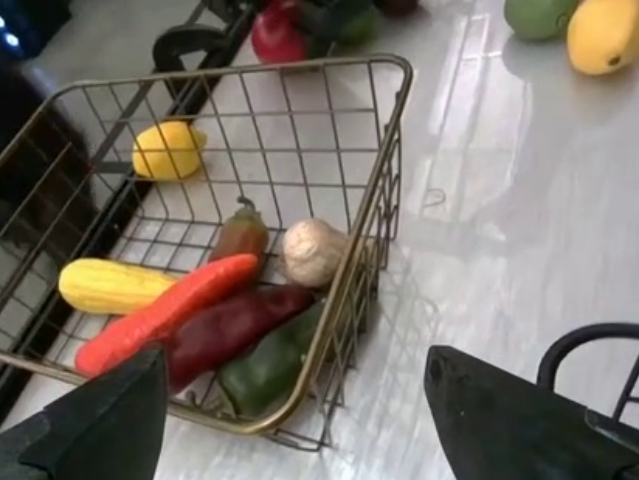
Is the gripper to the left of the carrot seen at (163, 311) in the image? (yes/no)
No
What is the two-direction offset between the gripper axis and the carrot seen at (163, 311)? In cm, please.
6.6 to the left, then 7.0 down
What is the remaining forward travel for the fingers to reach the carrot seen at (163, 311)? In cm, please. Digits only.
19.8
